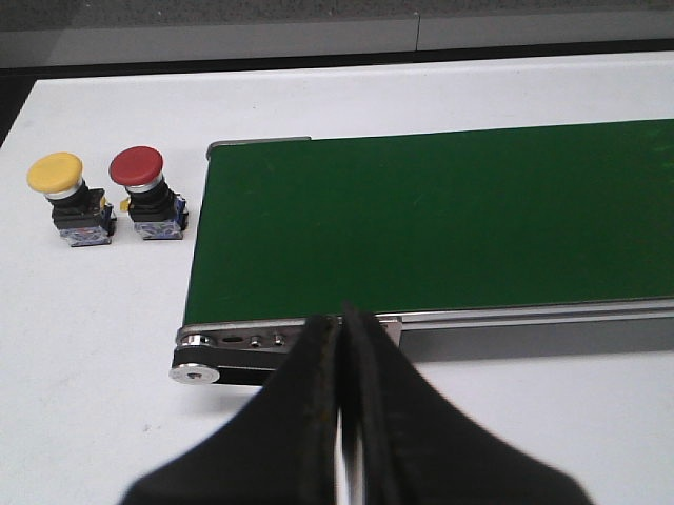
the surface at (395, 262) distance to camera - 32.4 cm
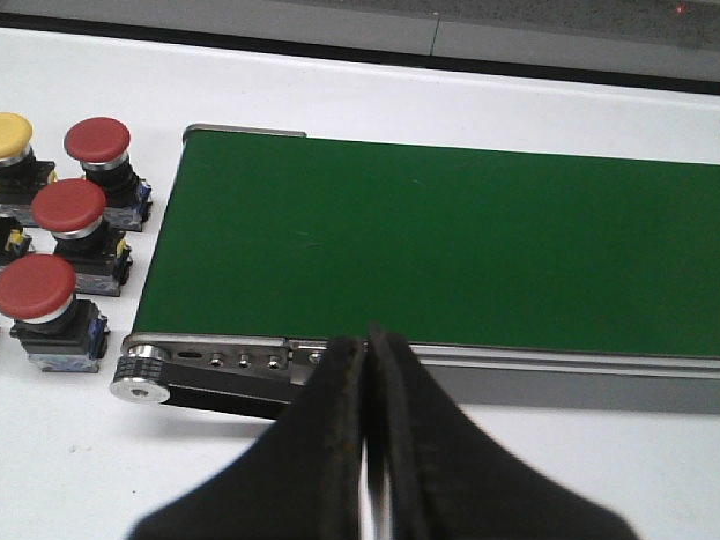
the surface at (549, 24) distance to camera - 50.2 cm
